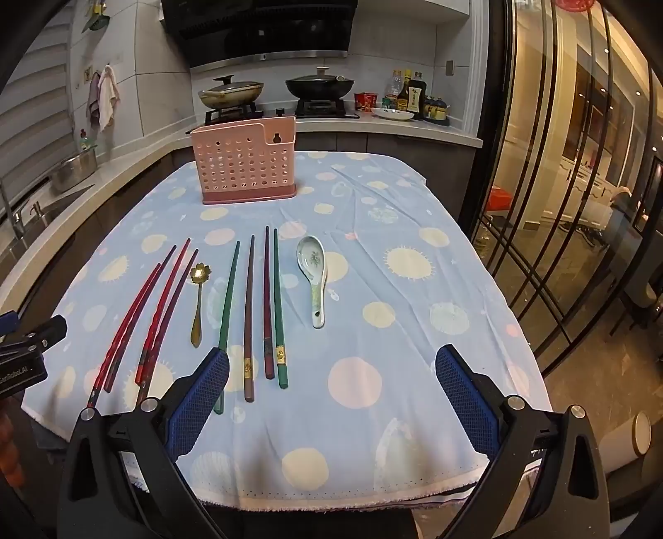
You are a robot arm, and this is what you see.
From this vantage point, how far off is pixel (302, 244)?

31.2cm.

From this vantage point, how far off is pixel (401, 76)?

107.3cm.

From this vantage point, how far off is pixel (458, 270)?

32.3cm.

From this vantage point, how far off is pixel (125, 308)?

24.7cm.

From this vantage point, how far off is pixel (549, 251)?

69.2cm.

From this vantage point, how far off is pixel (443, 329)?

25.0cm.

